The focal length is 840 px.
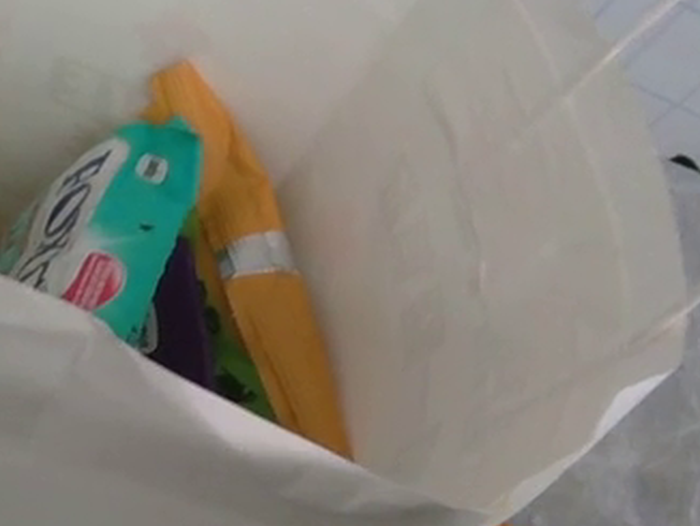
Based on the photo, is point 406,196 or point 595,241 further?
point 406,196

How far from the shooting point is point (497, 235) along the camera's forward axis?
0.722ft

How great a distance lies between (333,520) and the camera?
10.9 centimetres

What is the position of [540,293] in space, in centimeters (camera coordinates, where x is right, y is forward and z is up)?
(4.3, 19.9, -0.7)

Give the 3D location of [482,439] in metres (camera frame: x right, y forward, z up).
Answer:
(0.029, 0.190, -0.039)

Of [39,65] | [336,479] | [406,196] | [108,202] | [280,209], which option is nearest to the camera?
[336,479]

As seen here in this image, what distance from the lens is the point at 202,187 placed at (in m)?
0.288

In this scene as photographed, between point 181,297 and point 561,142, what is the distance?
0.421ft

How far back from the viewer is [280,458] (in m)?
0.099

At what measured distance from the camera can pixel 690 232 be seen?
0.741 m

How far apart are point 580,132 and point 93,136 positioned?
18.6cm

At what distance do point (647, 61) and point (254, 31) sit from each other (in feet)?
1.824

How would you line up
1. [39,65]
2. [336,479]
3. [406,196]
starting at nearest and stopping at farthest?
[336,479] < [406,196] < [39,65]

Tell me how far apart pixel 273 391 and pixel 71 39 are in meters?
0.138

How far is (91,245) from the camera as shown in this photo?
21.8cm

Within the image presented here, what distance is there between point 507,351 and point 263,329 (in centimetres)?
8.7

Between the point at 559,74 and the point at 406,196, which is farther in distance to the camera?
the point at 406,196

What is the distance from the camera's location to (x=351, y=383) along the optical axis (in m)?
0.254

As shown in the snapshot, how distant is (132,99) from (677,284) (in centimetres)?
20.3

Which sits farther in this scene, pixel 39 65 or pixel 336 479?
pixel 39 65

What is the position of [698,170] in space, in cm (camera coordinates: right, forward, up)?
(33.5, 85.7, 8.8)

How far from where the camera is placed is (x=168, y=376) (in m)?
0.093

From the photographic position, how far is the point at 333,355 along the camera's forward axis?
26.7 centimetres
